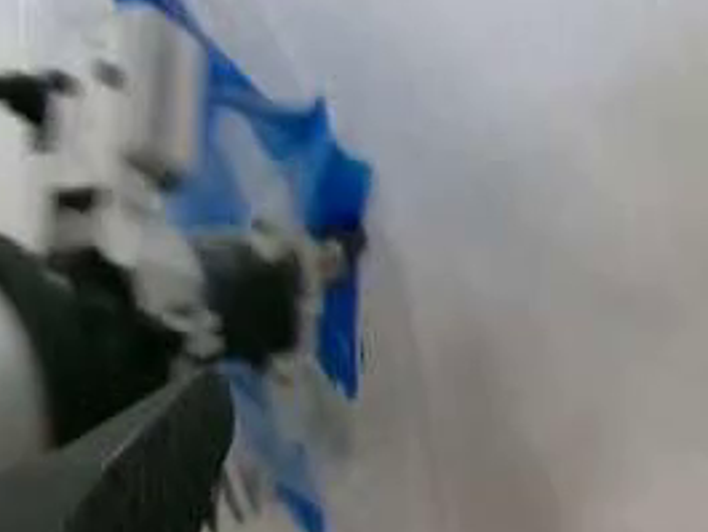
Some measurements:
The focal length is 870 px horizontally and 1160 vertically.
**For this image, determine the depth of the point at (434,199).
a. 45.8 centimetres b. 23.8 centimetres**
a

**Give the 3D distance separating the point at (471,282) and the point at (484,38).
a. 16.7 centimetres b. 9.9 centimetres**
b

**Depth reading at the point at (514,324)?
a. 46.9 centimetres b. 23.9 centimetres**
a

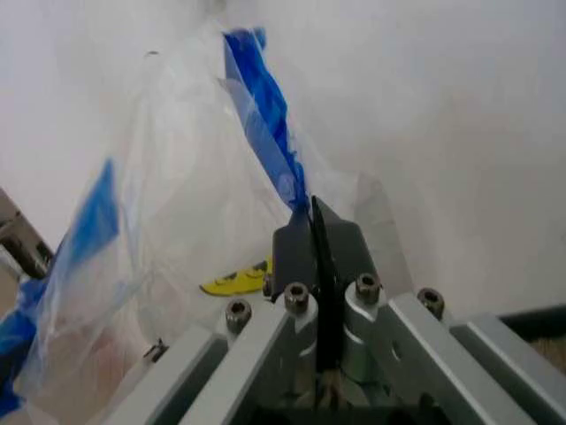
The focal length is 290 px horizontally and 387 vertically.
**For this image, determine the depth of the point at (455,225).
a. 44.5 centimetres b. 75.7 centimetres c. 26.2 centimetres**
a

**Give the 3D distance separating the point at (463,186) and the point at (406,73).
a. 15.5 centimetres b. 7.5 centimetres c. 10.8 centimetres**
a

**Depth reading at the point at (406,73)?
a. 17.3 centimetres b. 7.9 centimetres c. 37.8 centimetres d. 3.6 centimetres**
c

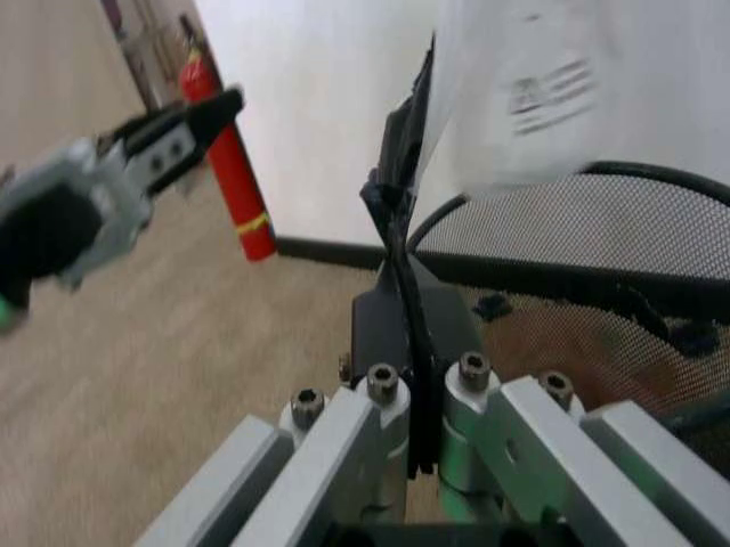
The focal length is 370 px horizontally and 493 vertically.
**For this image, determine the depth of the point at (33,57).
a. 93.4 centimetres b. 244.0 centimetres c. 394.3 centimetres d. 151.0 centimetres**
d

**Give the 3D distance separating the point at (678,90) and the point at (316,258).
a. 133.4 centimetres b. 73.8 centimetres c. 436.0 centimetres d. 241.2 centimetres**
b

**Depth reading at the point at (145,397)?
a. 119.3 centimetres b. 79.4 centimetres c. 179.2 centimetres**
b

